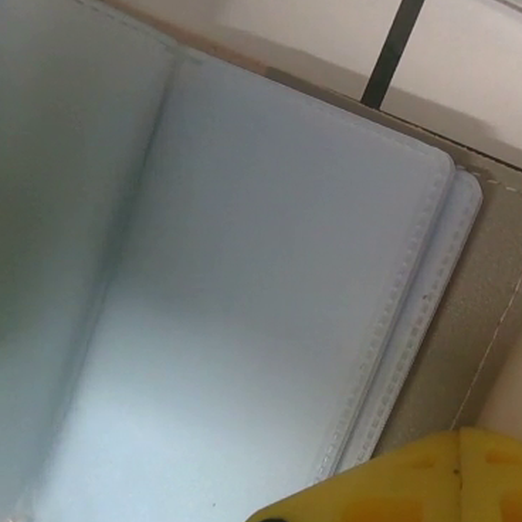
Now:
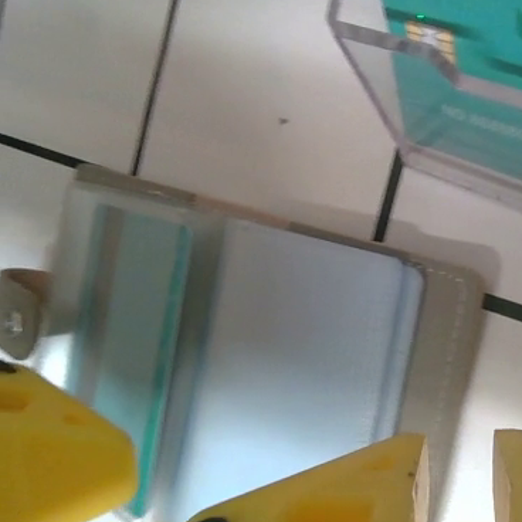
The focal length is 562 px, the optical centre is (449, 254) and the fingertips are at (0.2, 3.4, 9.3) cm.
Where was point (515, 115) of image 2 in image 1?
out of view
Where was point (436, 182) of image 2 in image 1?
[483, 5]
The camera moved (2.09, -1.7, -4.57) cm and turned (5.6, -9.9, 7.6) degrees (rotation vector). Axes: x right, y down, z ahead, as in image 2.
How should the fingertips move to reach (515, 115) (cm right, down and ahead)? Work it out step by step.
Match in image 1: out of view, so can't triangulate
Depth by eye ≈ 10.4 cm
Right of the camera = (x - centre x) * depth / focal length = (515 - 449) * 10.4 / 562 = 1.2 cm
Down from the camera = (y - centre y) * depth / focal length = (115 - 254) * 10.4 / 562 = -2.6 cm
From the fingertips = (right, down, depth) - fingertips = (1.2, -2.6, 10.4) - (0.2, 3.4, 9.3) = (1.0, -6.0, 1.1) cm
Would the fingertips close on that exact spot? no
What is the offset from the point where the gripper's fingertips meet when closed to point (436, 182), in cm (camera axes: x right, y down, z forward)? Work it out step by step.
Match in image 1: (483, 5)
Lens distortion: small
Corrected for the turn = (483, 5) rotated by (-5.6, 9.9, -7.6) degrees = (550, 55)
Disparity in y = 55 - 182 = -127 px
Pixels from centre = 55 - 254 = -199 px
Depth = (focal length * move down - pixels from centre * move ahead) / disparity = (562 * (-1.7) - (-199) * (-4.57)) / (-127) = (-955.4 - 909.43) / (-127) = -1864.83 / (-127) = 14.7 cm
Right of the camera = (x - centre x) * depth / focal length = (436 - 449) * 14.7 / 562 = -0.3 cm
Down from the camera = (y - centre y) * depth / focal length = (182 - 254) * 14.7 / 562 = -1.9 cm
From the fingertips = (right, down, depth) - fingertips = (-0.3, -1.9, 14.7) - (0.2, 3.4, 9.3) = (-0.5, -5.3, 5.4) cm
Would the fingertips close on that exact spot? no
